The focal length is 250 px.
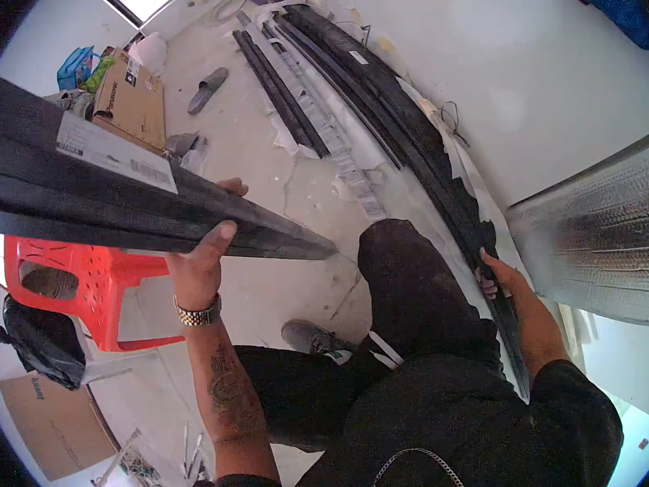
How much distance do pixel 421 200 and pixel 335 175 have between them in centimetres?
28.9

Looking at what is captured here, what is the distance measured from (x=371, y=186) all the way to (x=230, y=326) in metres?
0.696

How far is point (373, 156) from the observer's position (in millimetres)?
752

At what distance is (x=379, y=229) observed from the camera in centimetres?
59.8

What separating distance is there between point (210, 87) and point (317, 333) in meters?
1.181

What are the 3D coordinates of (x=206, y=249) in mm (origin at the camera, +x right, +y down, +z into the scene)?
(-110, 5, 215)

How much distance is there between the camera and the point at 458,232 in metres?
0.669

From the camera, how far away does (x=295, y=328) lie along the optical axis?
75.2cm

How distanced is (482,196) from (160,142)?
4.369ft

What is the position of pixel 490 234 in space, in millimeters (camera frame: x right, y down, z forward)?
(474, -24, 602)

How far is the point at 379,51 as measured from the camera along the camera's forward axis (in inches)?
29.63

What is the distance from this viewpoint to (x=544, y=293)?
532 millimetres

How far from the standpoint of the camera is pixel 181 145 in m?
0.923

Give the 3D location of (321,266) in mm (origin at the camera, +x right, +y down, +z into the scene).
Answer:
(-9, 72, 802)

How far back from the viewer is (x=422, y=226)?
0.728 metres

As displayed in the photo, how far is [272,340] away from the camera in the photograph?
796 mm
